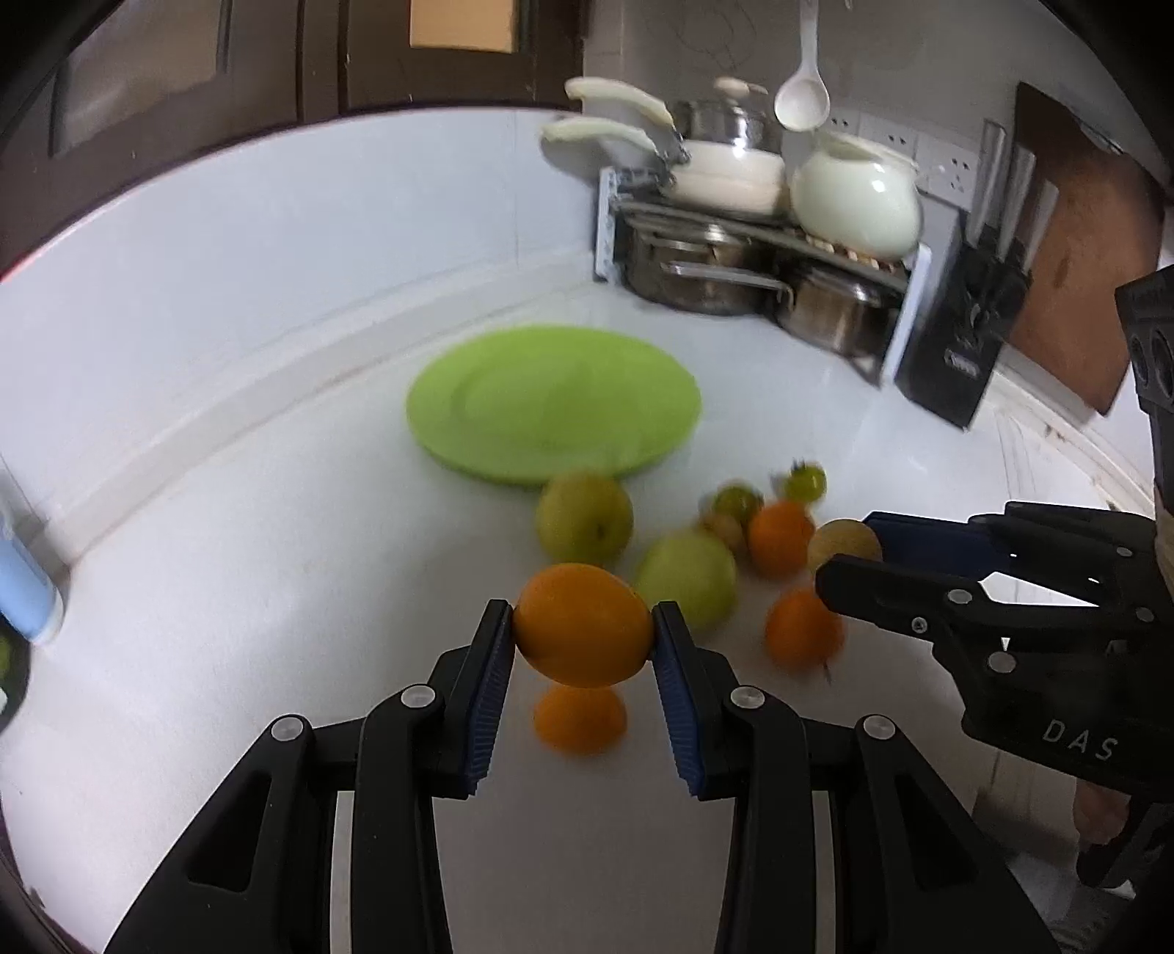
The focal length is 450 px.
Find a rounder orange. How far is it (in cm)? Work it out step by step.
Position in the image: (580, 624)
Edge pixels: (522, 592), (643, 662)
Span in the image = sqrt((643 - 522)^2 + (662 - 592)^2) = 140 px
Real span: about 3.6 cm
Distance from the camera = focal length * real span / span in the image = 450 * 3.6 / 140 = 11.6 cm
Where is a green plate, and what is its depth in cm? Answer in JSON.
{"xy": [527, 405], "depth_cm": 34.0}
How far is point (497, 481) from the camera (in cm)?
28.5
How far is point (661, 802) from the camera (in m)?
0.150
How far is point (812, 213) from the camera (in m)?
0.360
